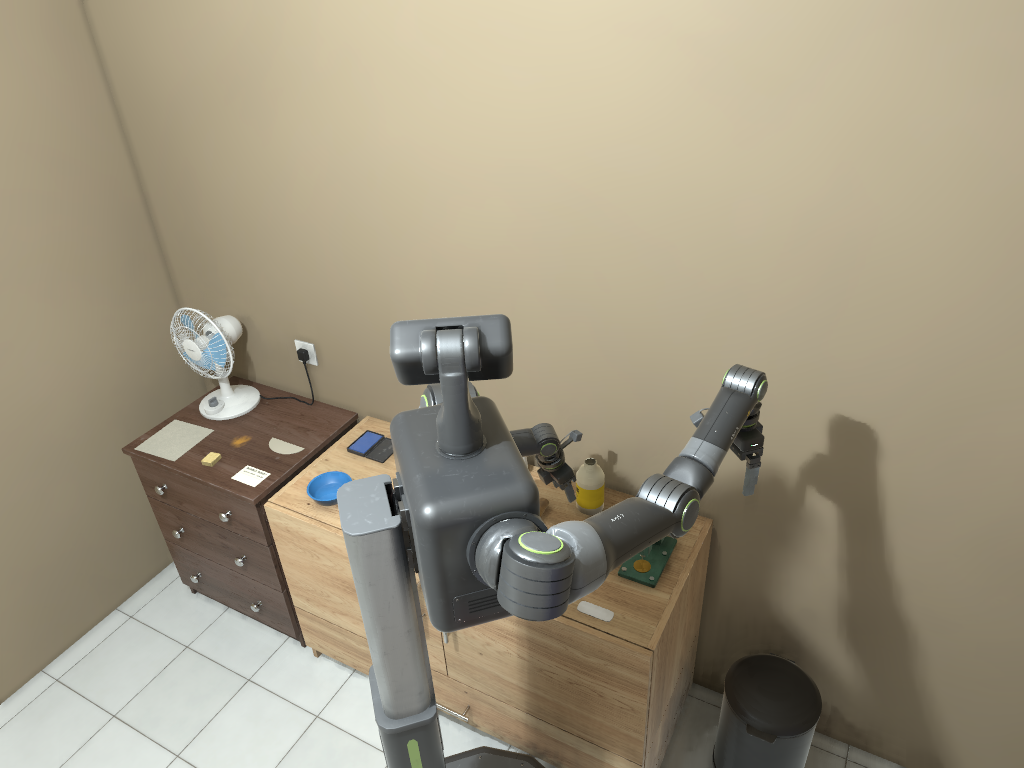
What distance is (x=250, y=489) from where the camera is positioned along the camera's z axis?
7.468 feet

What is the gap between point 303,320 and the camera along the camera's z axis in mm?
2493

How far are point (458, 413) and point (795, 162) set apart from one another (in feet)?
2.956

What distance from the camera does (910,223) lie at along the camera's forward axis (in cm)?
145.9

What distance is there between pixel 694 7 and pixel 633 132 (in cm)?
27.1

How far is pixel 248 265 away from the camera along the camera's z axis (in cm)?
248.8

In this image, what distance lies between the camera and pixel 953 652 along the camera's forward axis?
6.260ft

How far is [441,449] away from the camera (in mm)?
1167

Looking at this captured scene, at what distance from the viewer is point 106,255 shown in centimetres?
249.5

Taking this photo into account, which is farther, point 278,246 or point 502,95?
point 278,246

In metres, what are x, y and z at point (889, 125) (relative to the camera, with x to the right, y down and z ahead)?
(0.701, -0.480, 1.393)

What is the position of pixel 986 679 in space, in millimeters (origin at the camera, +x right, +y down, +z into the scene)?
(1202, 749, 1901)

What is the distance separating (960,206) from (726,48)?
533 millimetres

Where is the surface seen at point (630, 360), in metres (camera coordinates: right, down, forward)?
(0.306, -0.061, 1.938)

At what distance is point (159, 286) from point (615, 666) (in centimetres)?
204.4

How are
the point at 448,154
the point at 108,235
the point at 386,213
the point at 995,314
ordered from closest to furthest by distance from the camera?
the point at 995,314 → the point at 448,154 → the point at 386,213 → the point at 108,235

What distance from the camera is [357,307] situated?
2335mm

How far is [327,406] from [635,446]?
1144mm

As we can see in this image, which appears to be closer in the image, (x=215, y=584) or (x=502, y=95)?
(x=502, y=95)

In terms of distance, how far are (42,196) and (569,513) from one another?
6.054ft

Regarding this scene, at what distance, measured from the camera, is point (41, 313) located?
2.348 metres

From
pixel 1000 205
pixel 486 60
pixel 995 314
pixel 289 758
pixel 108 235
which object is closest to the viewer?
pixel 1000 205

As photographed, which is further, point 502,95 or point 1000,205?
point 502,95
